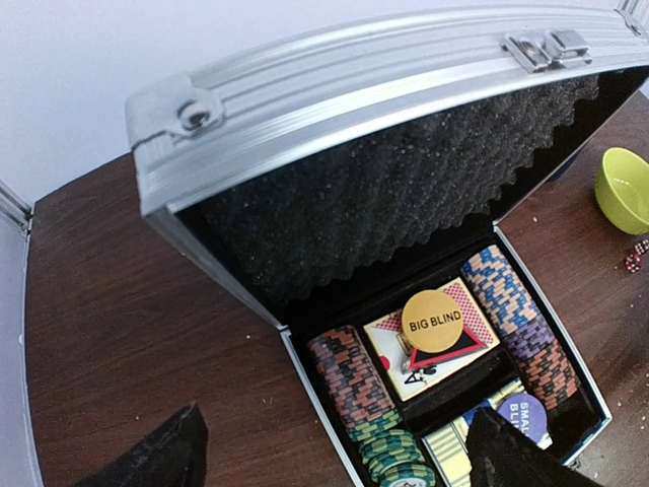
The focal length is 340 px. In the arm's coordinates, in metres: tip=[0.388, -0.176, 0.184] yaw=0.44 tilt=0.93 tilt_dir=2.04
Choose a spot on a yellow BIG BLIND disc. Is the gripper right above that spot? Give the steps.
Yellow BIG BLIND disc: at (431, 319)
Spot straight below the gripper: (345, 427)
Offset right in the picture ≈ 0.064 m
Offset up in the picture ≈ 0.076 m
Picture right, in the arm's axes = (cos(yaw), sin(yaw)) = (cos(0.44), sin(0.44)) = (0.905, 0.426)
Picture up, in the arm's axes = (-sin(yaw), cos(yaw)) = (-0.426, 0.905)
Move = offset right × picture right + offset up × picture up = 0.064 × (0.905, 0.426) + 0.076 × (-0.426, 0.905) = (0.026, 0.096) m
Goal = tip + move = (0.388, -0.176) + (0.026, 0.096) = (0.414, -0.080) m
Length of the move = √(0.026² + 0.096²) = 0.099 m
Lined up (within 0.02 m)? 0.099 ≥ 0.02, so no
